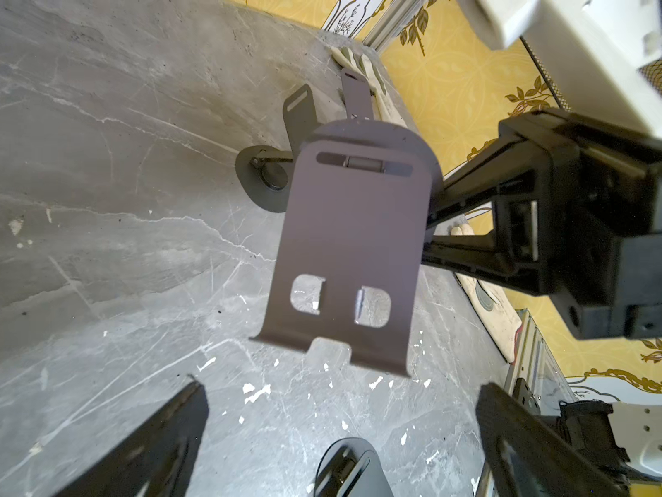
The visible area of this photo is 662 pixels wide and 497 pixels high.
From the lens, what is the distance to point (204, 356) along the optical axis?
0.729 feet

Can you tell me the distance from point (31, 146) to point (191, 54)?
0.19 metres

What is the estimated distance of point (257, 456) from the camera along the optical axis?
221mm

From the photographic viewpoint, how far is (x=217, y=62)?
335 mm

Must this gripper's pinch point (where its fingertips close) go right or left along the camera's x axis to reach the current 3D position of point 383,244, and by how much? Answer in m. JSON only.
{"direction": "right", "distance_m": 0.017}

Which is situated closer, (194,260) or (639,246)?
(639,246)

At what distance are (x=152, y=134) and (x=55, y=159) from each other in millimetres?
73

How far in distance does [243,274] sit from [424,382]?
271 mm

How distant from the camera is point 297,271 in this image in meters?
0.11

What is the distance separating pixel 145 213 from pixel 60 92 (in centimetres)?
11.0

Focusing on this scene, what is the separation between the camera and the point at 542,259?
0.11m

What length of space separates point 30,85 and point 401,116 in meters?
0.58

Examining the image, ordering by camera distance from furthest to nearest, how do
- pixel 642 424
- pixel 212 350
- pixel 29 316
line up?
pixel 642 424
pixel 212 350
pixel 29 316

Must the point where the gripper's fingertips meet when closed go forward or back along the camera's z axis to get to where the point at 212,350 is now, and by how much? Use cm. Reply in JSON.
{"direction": "forward", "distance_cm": 13.0}

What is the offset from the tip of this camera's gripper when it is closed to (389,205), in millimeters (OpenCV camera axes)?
(20, -64, 10)

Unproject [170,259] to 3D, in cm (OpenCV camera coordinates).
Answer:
(-13.1, 0.8, 23.0)

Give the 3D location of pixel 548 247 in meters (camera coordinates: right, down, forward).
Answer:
(0.088, 0.000, 0.110)

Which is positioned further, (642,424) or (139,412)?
(642,424)

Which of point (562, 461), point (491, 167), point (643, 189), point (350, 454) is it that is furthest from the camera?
point (350, 454)

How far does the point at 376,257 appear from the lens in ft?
0.34

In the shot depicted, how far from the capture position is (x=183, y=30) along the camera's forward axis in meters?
0.32

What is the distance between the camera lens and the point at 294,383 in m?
0.26

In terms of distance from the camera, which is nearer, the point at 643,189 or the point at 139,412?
the point at 643,189

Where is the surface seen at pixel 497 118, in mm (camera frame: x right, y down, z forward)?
(369, -269, 598)

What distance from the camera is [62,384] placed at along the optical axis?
0.563ft

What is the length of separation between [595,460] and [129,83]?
66.8cm

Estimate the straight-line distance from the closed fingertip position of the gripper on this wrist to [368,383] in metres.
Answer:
0.24
